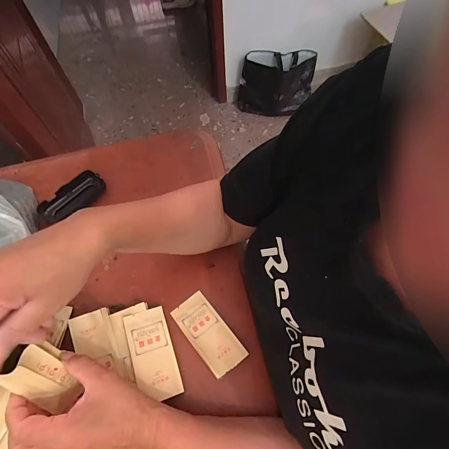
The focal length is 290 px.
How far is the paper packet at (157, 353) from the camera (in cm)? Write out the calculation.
Endpoints: (141, 312), (163, 400)
Real size ≈ 11.7 cm
Size in the image = √((163 - 141)² + (400 - 312)²) = 91 px
Depth = focal length × real size / size in the image = 290 × 11.7 / 91 = 37.3 cm
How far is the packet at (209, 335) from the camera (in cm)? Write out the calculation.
Endpoints: (183, 301), (234, 367)
Real size ≈ 11.3 cm
Size in the image = √((234 - 183)² + (367 - 301)²) = 83 px
Depth = focal length × real size / size in the image = 290 × 11.3 / 83 = 39.5 cm
